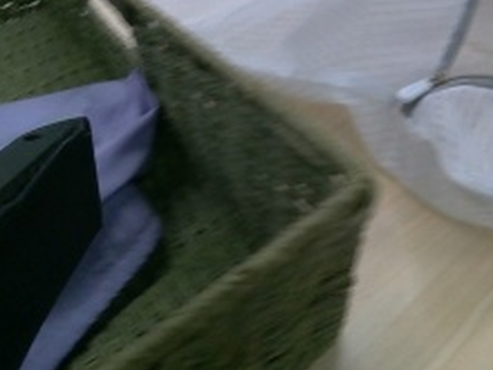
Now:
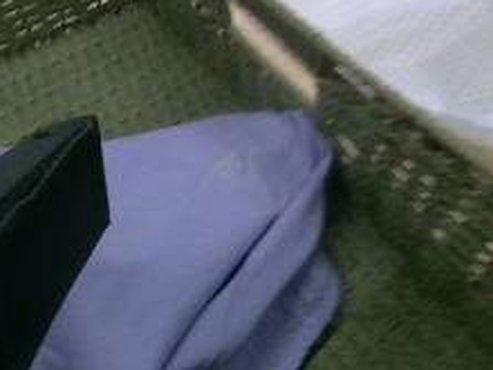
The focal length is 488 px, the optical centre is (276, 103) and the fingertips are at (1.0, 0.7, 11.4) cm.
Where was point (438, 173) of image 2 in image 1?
[231, 109]
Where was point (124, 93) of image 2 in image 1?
[7, 82]
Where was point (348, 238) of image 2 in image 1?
[189, 200]
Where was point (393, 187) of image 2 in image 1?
[204, 128]
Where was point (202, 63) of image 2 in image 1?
[88, 57]
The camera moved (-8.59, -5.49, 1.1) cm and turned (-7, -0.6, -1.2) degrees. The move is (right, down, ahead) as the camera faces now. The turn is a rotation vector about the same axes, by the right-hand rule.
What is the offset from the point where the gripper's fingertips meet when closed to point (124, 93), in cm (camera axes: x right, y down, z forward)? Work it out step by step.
Same point in image 1: (7, 82)
Lens distortion: small
With the camera's turn undone = (7, 82) rotated by (7, 0.6, 1.2) degrees = (11, 16)
Shift in x = 11 - 124 = -113 px
Pixels from centre = 11 - 276 = -265 px
Depth = (focal length · move right - pixels from centre · move ahead) / shift = (488 · (-8.59) - (-265) · 1.1) / (-113) = (-4191.92 - (-291.5)) / (-113) = -3900.42 / (-113) = 34.5 cm
Right of the camera = (x - centre x) · depth / focal length = (124 - 276) · 34.5 / 488 = -10.7 cm
Down from the camera = (y - centre y) · depth / focal length = (93 - 103) · 34.5 / 488 = -0.7 cm
Offset = (right, down, depth) - fingertips = (-10.7, -0.7, 34.5) - (1.0, 0.7, 11.4) = (-11.7, -1.4, 23.1) cm
If I closed now, would that point be between the fingertips? no
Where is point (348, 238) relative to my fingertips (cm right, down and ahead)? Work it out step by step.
Same point in image 1: (189, 200)
Lens distortion: small
With the camera's turn undone = (189, 200) rotated by (7, 0.6, 1.2) degrees = (194, 137)
Shift in x = 194 - 348 = -154 px
Pixels from centre = 194 - 276 = -82 px
Depth = (focal length · move right - pixels from centre · move ahead) / shift = (488 · (-8.59) - (-82) · 1.1) / (-154) = (-4191.92 - (-90.2)) / (-154) = -4101.72 / (-154) = 26.6 cm
Right of the camera = (x - centre x) · depth / focal length = (348 - 276) · 26.6 / 488 = 3.9 cm
Down from the camera = (y - centre y) · depth / focal length = (238 - 103) · 26.6 / 488 = 7.4 cm
Offset = (right, down, depth) - fingertips = (3.9, 7.4, 26.6) - (1.0, 0.7, 11.4) = (2.9, 6.7, 15.2) cm
If I closed now, would that point be between the fingertips? no
